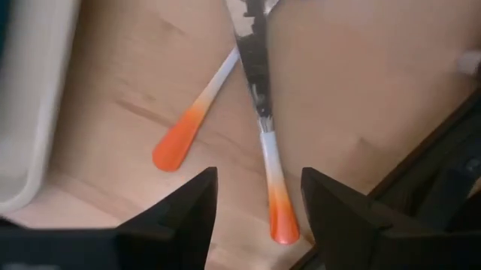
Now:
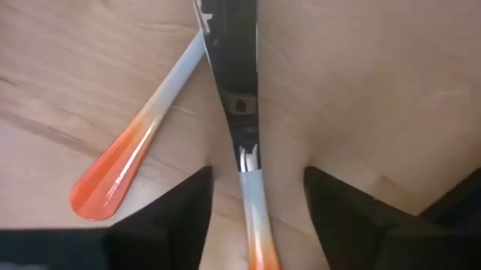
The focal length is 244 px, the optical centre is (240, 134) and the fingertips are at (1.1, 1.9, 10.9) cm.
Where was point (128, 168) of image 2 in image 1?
[189, 134]
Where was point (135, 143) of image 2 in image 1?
[194, 117]
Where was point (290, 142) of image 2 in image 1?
[295, 119]
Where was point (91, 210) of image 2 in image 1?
[164, 163]
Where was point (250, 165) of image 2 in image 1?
[266, 127]
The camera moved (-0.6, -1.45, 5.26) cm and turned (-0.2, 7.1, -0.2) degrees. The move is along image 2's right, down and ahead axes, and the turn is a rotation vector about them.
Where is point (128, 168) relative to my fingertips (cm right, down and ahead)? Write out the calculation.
Same point in image 1: (189, 134)
Lens distortion: small
With the camera's turn undone = (189, 134) rotated by (0.2, -7.1, 0.2) degrees = (156, 133)
Parallax in y = 133 - 168 = -35 px
Pixels from centre = 133 - 134 = -1 px
Depth = (focal length * move down - pixels from centre * move ahead) / parallax = (244 * (-1.45) - (-1) * 5.26) / (-35) = (-353.8 - (-5.26)) / (-35) = -348.54 / (-35) = 10.0 cm
Right of the camera = (x - centre x) * depth / focal length = (128 - 240) * 10.0 / 244 = -4.6 cm
Down from the camera = (y - centre y) * depth / focal length = (168 - 134) * 10.0 / 244 = 1.4 cm
From the fingertips = (right, down, depth) - fingertips = (-4.6, 1.4, 10.0) - (1.1, 1.9, 10.9) = (-5.7, -0.5, -0.9) cm
Between the fingers? no
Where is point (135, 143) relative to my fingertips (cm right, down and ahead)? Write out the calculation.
Same point in image 1: (194, 117)
Lens distortion: small
With the camera's turn undone = (194, 117) rotated by (0.2, -7.1, 0.2) degrees = (162, 115)
Parallax in y = 115 - 143 = -28 px
Pixels from centre = 115 - 134 = -19 px
Depth = (focal length * move down - pixels from centre * move ahead) / parallax = (244 * (-1.45) - (-19) * 5.26) / (-28) = (-353.8 - (-99.94)) / (-28) = -253.86 / (-28) = 9.1 cm
Right of the camera = (x - centre x) * depth / focal length = (135 - 240) * 9.1 / 244 = -3.9 cm
Down from the camera = (y - centre y) * depth / focal length = (143 - 134) * 9.1 / 244 = 0.3 cm
From the fingertips = (right, down, depth) - fingertips = (-3.9, 0.3, 9.1) - (1.1, 1.9, 10.9) = (-5.0, -1.6, -1.8) cm
Between the fingers? no
